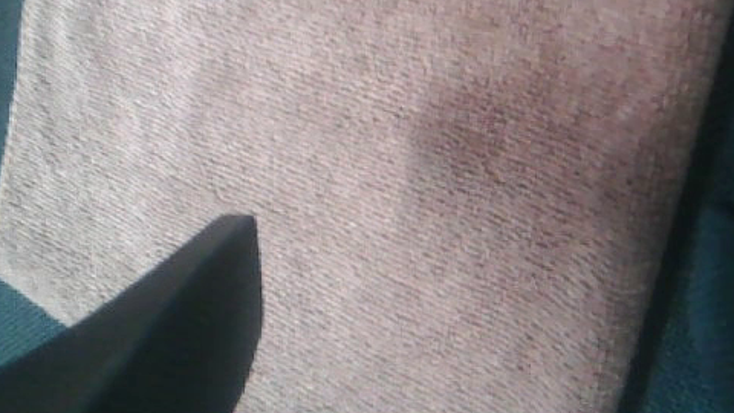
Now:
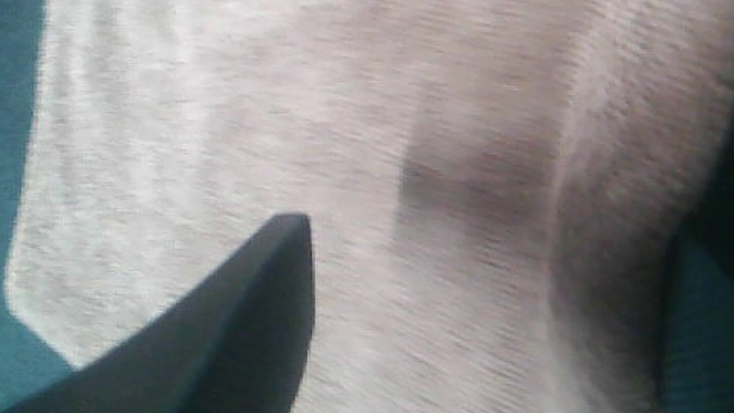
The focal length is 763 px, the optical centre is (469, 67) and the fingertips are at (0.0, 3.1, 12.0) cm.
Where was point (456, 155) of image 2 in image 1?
[442, 98]
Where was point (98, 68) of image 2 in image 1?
[83, 29]
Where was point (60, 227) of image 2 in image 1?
[43, 185]
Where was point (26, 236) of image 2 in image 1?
[8, 195]
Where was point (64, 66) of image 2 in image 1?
[47, 28]
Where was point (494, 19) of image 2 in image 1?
out of view
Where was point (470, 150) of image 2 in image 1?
[459, 95]
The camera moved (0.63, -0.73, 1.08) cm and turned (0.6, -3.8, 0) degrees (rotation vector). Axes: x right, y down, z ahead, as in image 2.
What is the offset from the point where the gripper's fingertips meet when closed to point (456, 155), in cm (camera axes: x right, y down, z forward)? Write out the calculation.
Same point in image 1: (442, 98)
Lens distortion: small
Corrected for the turn = (442, 98) rotated by (-0.6, 3.8, 0) degrees = (493, 106)
Shift in y = 106 - 155 = -49 px
Pixels from centre = 106 - 67 = 39 px
Depth = (focal length · move down - pixels from centre · move ahead) / shift = (763 · (-0.73) - 39 · 1.08) / (-49) = (-556.99 - 42.12) / (-49) = -599.11 / (-49) = 12.2 cm
Right of the camera = (x - centre x) · depth / focal length = (456 - 469) · 12.2 / 763 = -0.2 cm
Down from the camera = (y - centre y) · depth / focal length = (155 - 67) · 12.2 / 763 = 1.4 cm
From the fingertips = (right, down, depth) - fingertips = (-0.2, 1.4, 12.2) - (0.0, 3.1, 12.0) = (-0.2, -1.7, 0.2) cm
Would closing now pinch that exact spot? maybe
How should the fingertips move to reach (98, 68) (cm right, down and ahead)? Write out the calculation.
Same point in image 1: (83, 29)
Lens distortion: small
Corrected for the turn = (83, 29) rotated by (-0.6, 3.8, 0) degrees = (145, 38)
Shift in x = 145 - 98 = 47 px
Pixels from centre = 145 - 469 = -324 px
Depth = (focal length · move right - pixels from centre · move ahead) / shift = (763 · 0.63 - (-324) · 1.08) / 47 = (480.69 - (-349.92)) / 47 = 830.61 / 47 = 17.7 cm
Right of the camera = (x - centre x) · depth / focal length = (98 - 469) · 17.7 / 763 = -8.6 cm
Down from the camera = (y - centre y) · depth / focal length = (68 - 67) · 17.7 / 763 = 0.0 cm
From the fingertips = (right, down, depth) - fingertips = (-8.6, 0.0, 17.7) - (0.0, 3.1, 12.0) = (-8.6, -3.1, 5.7) cm
Would closing now pinch that exact spot? no
